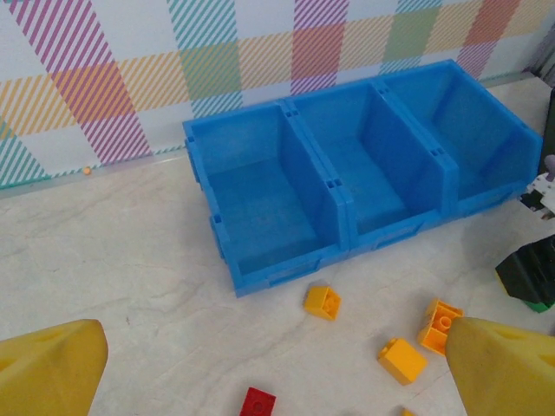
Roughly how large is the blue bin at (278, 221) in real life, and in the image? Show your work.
Physical span ≈ 24.6 cm
Edge pixels: (244, 109), (299, 276)
Span in pixels = √((299 - 244)² + (276 - 109)²) = 176 px
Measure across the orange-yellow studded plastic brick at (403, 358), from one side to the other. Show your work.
Physical span ≈ 3.9 cm
Edge pixels: (390, 373), (413, 348)
Span in pixels = √((413 - 390)² + (373 - 348)²) = 34 px
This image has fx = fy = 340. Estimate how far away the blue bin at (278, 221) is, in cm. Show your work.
Depth = focal length · physical span / span in pixels = 340 · 24.6 / 176 = 47.5 cm
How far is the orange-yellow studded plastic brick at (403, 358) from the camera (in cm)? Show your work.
Depth = focal length · physical span / span in pixels = 340 · 3.9 / 34 = 39.0 cm
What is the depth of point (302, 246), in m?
0.49
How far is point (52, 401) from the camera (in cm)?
7.2
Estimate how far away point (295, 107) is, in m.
0.49
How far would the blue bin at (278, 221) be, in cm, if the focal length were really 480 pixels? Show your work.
Depth = focal length · physical span / span in pixels = 480 · 24.6 / 176 = 67.1 cm
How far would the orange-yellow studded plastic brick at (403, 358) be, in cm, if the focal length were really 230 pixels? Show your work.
Depth = focal length · physical span / span in pixels = 230 · 3.9 / 34 = 26.4 cm
